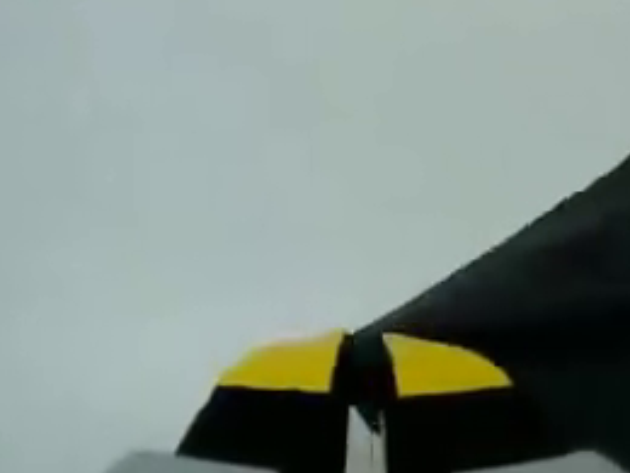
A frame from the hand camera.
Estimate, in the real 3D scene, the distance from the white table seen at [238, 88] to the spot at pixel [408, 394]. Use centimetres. 23.0 centimeters.
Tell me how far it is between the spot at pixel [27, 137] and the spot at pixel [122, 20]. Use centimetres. 13.6 centimeters.
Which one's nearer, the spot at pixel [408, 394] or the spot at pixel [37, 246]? The spot at pixel [408, 394].
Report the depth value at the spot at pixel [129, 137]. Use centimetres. 30.0 centimeters.
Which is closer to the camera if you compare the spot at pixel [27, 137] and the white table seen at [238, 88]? The white table seen at [238, 88].
